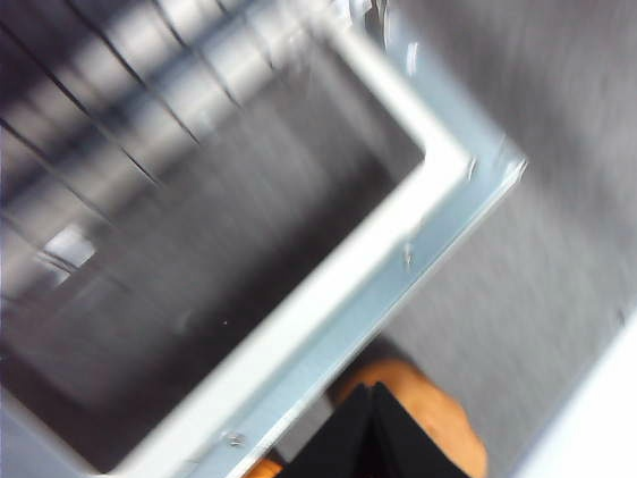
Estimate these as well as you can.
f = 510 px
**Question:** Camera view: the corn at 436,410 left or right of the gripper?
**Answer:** right

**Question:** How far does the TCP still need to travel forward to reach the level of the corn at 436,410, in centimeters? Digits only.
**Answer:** 13

